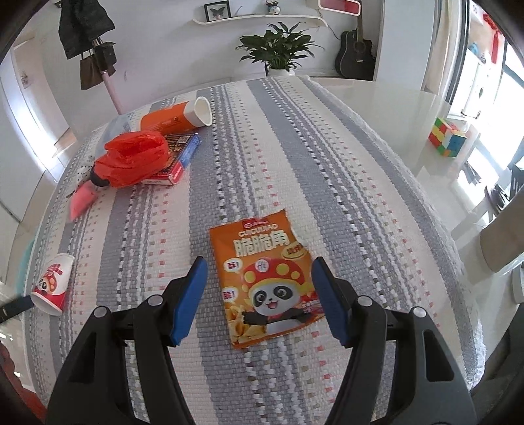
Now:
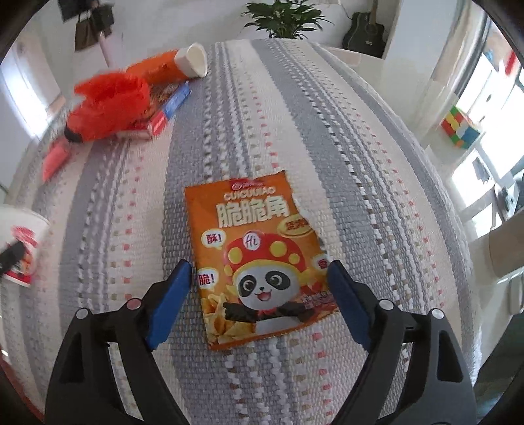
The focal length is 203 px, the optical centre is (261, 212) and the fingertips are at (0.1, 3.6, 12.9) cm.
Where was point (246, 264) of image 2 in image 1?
[258, 282]
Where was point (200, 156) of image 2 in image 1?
[215, 200]
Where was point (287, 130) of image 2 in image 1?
[284, 172]
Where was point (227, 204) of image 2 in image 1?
[241, 239]
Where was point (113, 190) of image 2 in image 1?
[143, 229]
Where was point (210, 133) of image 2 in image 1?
[221, 180]
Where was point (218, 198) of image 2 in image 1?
[234, 235]
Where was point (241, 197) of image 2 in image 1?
[252, 233]
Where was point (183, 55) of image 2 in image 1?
[192, 109]
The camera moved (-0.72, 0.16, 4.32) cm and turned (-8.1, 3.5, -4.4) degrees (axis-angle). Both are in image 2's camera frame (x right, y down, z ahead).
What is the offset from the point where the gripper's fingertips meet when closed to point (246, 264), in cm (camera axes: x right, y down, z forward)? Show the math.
Match in image 1: (258, 282)
Lens distortion: too large to triangulate
Depth ≈ 11.9 cm
Right of the camera = (x − centre x) × depth / focal length = (246 − 261) × 11.9 / 203 = -0.9 cm
Down from the camera = (y − centre y) × depth / focal length = (264 − 212) × 11.9 / 203 = 3.0 cm
From the fingertips = (right, down, depth) − fingertips = (-0.9, 3.0, 11.9) − (0.1, 3.6, 12.9) = (-1.0, -0.6, -1.0) cm
Would closing now pinch that exact spot? yes
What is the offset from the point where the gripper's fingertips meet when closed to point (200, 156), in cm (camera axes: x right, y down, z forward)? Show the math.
Match in image 1: (215, 200)
Lens distortion: too large to triangulate
Depth ≈ 16.8 cm
Right of the camera ≈ -5.4 cm
Down from the camera ≈ -4.9 cm
From the fingertips = (right, down, depth) − fingertips = (-5.4, -4.9, 16.8) − (0.1, 3.6, 12.9) = (-5.5, -8.5, 3.9) cm
Would closing now pinch that exact spot? no
